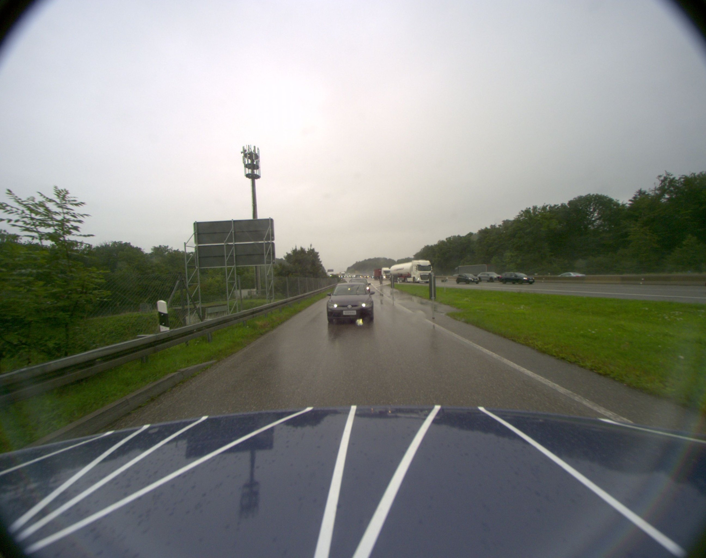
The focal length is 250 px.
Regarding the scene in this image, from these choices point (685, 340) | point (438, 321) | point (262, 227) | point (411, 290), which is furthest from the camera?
point (411, 290)

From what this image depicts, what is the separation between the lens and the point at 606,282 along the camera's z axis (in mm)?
27711

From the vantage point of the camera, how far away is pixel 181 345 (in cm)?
481

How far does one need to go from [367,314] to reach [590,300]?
11049 mm

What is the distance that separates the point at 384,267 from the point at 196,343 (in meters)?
75.1

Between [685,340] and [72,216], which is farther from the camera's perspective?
[685,340]

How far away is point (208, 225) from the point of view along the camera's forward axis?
13.8 meters

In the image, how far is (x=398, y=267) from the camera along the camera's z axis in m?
50.3

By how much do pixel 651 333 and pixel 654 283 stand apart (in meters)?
27.6

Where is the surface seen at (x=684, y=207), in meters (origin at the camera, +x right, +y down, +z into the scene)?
(87.95, -19.72, 66.06)

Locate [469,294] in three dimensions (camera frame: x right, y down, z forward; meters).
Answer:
(8.80, 1.00, 18.97)

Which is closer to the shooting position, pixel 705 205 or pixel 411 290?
pixel 411 290

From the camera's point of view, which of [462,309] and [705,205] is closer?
[462,309]

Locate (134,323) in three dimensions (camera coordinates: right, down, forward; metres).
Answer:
(-4.17, 0.79, 4.70)

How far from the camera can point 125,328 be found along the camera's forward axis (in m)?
4.42

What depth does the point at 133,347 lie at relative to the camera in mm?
4165

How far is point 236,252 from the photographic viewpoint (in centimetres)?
1385

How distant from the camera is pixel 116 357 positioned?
3442 millimetres

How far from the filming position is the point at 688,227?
64858mm

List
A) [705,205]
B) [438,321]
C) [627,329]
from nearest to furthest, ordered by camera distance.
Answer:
[627,329] → [438,321] → [705,205]

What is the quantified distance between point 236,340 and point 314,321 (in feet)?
12.7

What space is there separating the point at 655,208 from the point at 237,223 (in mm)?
105244

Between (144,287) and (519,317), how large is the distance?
10.9 metres
